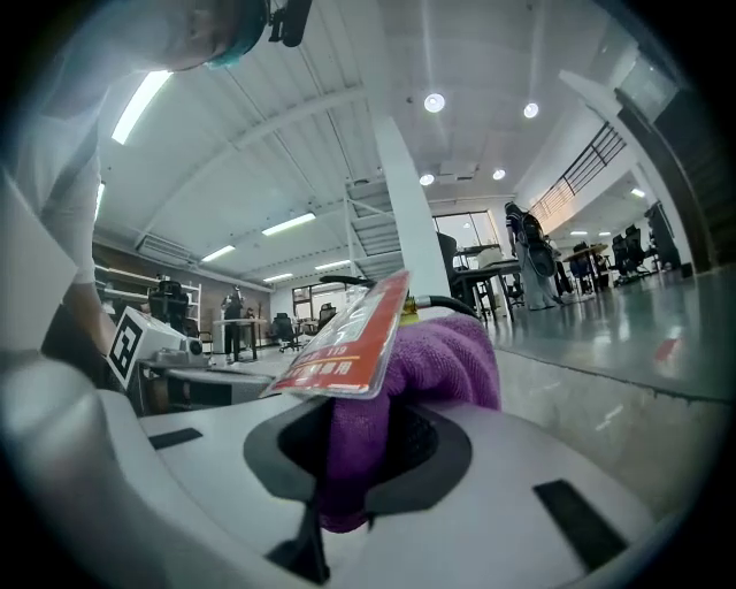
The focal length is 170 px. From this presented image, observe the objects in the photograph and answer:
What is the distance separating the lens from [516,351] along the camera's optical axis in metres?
0.36

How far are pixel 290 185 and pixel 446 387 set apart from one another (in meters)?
3.52

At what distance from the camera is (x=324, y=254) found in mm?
5415

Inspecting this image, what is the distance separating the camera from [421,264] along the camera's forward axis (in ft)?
3.79

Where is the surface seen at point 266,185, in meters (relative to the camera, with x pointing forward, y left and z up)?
(2.491, 1.713, 1.951)

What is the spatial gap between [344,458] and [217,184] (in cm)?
384.0

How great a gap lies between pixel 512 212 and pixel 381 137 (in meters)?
1.98

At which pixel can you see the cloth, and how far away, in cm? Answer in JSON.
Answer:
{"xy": [430, 362], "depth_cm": 7.8}

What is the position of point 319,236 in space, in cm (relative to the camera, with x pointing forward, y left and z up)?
(444.6, 121.7, 164.1)

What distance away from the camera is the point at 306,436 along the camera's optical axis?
0.247 ft

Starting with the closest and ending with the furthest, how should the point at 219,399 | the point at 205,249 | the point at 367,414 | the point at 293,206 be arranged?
1. the point at 367,414
2. the point at 219,399
3. the point at 293,206
4. the point at 205,249

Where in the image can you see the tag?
(342,339)

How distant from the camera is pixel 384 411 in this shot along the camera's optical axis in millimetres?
76

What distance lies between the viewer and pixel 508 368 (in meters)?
0.36

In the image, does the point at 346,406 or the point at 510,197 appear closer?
the point at 346,406

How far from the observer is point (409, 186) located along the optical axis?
1.24 meters

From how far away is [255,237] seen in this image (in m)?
3.72

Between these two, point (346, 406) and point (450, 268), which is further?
point (450, 268)

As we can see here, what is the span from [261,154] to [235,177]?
681 mm
